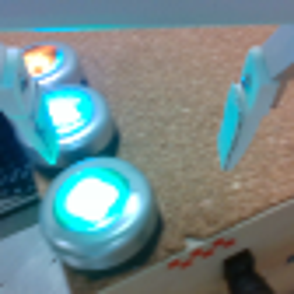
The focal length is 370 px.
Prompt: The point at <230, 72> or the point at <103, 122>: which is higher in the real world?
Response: the point at <103, 122>

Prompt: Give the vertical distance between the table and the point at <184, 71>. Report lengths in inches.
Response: 0.0 inches

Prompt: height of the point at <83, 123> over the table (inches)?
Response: 1.6 inches

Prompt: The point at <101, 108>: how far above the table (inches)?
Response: 1.5 inches

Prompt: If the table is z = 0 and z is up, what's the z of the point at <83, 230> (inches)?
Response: 1.5 inches

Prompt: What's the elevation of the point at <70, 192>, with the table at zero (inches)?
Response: 1.6 inches

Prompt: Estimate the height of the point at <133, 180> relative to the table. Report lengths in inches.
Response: 1.4 inches

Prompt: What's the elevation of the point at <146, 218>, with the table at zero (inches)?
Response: 1.1 inches

